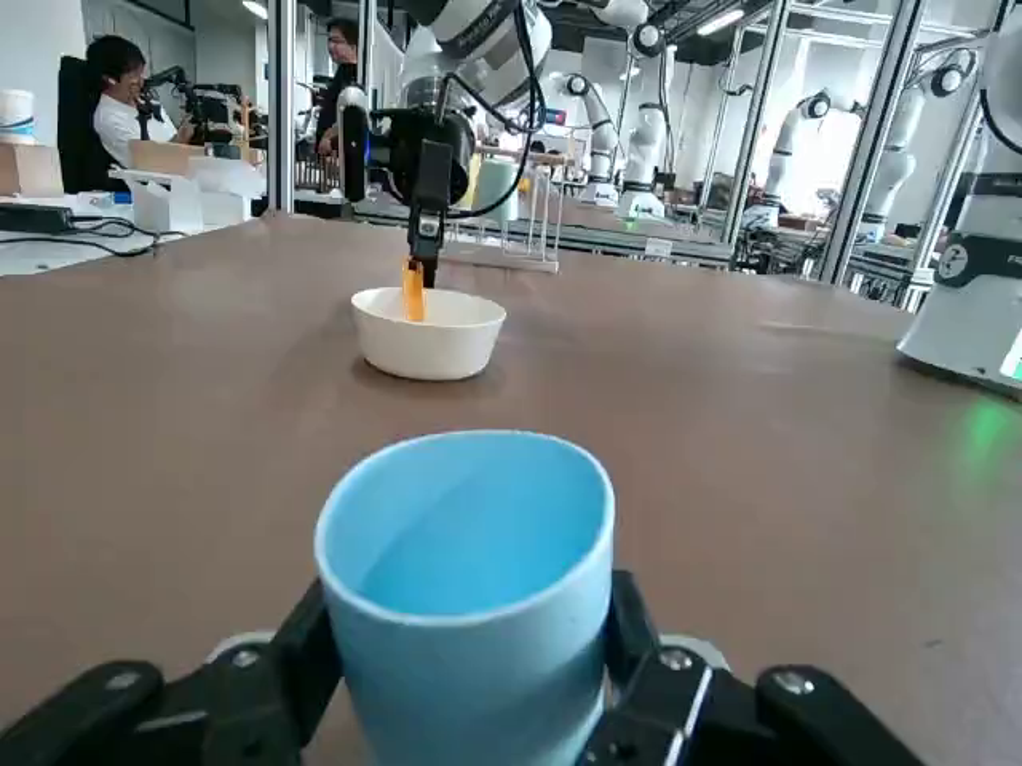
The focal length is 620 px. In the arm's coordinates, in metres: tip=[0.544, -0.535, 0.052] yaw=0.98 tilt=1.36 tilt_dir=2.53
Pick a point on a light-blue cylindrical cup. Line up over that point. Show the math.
Light-blue cylindrical cup: pixel (467, 543)
Spot straight below the gripper: (478, 615)
Offset right in the picture ≈ -0.004 m
Offset up in the picture ≈ 0.008 m
Picture right, in the arm's axes = (cos(yaw), sin(yaw)) = (cos(0.98), sin(0.98)) = (0.557, 0.830)
Picture up, in the arm's axes = (-sin(yaw), cos(yaw)) = (-0.830, 0.557)
Move = offset right × picture right + offset up × picture up = -0.004 × (0.557, 0.830) + 0.008 × (-0.830, 0.557) = (-0.009, 0.001) m
Target = tip + move = (0.544, -0.535) + (-0.009, 0.001) = (0.535, -0.534) m
Distance to move = √((-0.009)² + 0.001²) = 0.009 m
Lined up before moving (within 0.02 m)? 0.009 < 0.02, so yes
